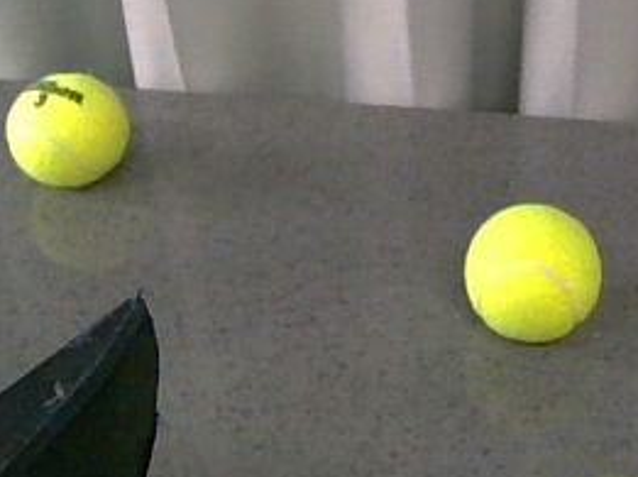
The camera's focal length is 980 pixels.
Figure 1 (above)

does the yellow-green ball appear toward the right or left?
Right.
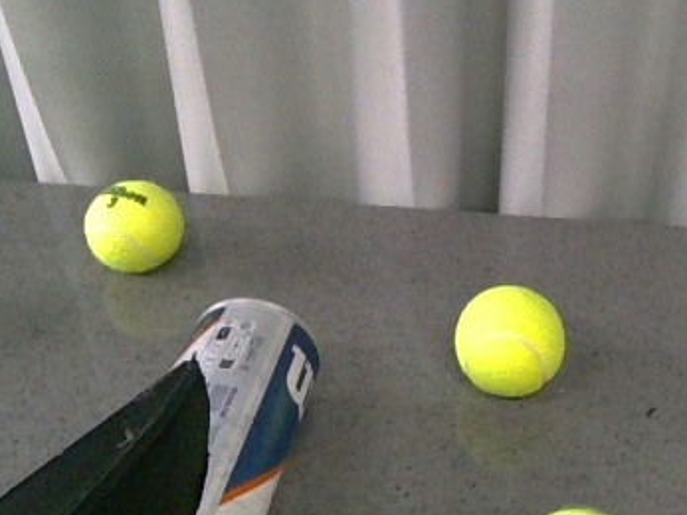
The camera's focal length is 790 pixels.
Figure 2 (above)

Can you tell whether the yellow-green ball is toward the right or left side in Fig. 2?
Right.
